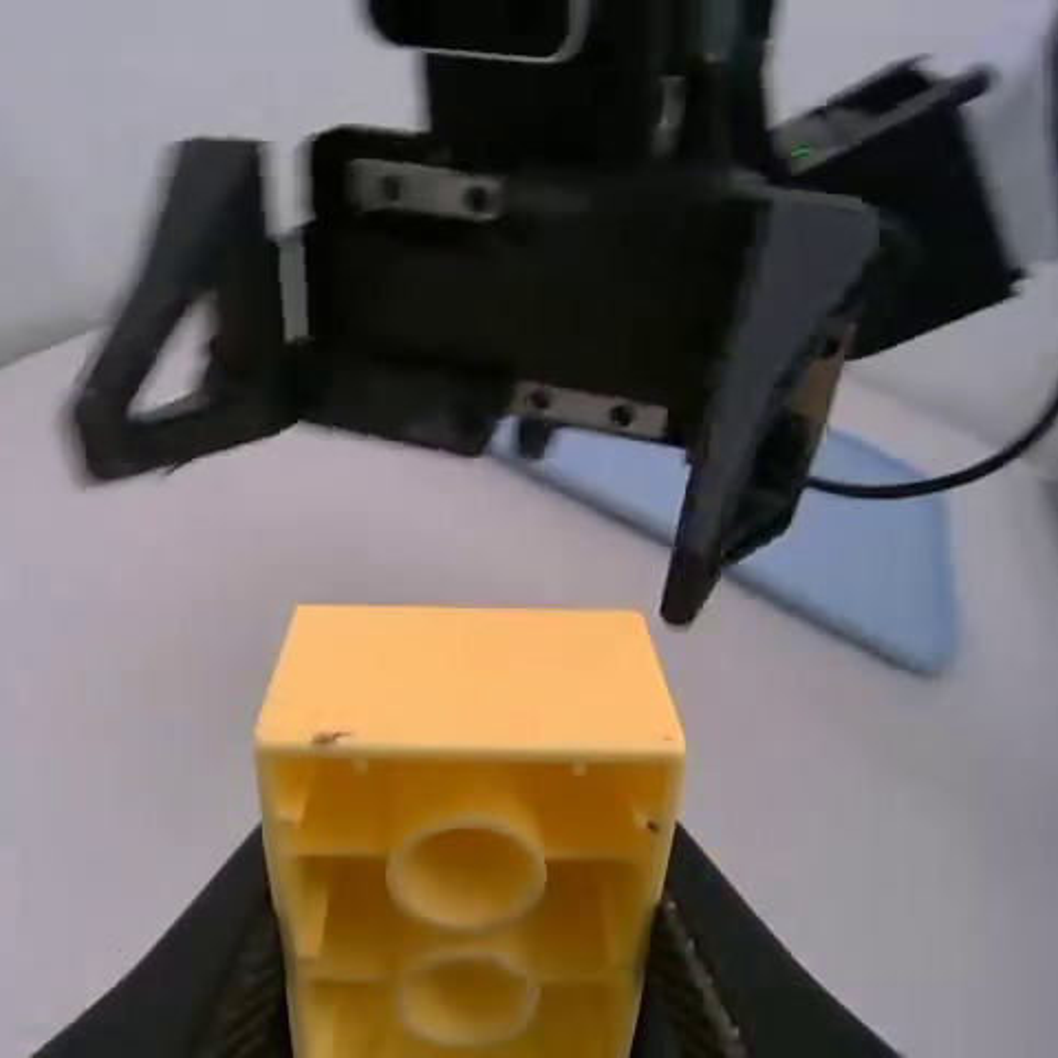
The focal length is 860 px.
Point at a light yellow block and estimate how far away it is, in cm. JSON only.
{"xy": [470, 770], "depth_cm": 6.8}
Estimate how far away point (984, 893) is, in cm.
39.2
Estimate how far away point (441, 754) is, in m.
0.066
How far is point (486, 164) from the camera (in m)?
0.186
